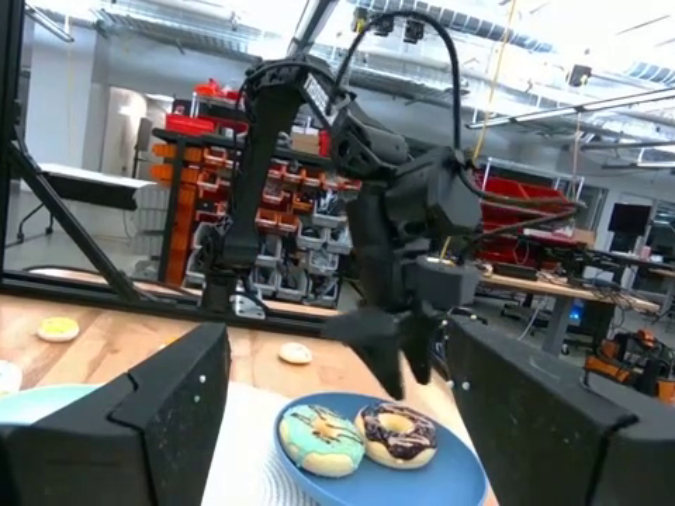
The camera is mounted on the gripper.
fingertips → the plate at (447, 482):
37.7 cm
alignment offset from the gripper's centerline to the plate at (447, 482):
right: 12.9 cm, down: 28.1 cm
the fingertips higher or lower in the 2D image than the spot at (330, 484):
higher
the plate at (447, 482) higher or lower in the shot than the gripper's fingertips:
lower
